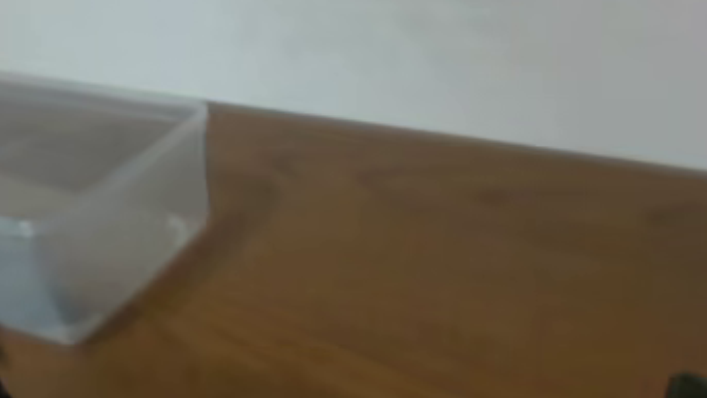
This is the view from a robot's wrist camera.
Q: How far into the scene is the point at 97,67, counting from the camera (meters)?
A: Somewhere near 0.793m.
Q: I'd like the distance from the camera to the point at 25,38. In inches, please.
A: Looks like 32.2in.
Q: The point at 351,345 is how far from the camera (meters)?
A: Maybe 0.409m.
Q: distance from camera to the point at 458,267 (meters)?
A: Around 0.475m.
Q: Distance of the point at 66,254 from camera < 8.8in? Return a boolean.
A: False
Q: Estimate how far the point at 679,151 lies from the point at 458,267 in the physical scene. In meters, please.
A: Straight line: 0.249m.
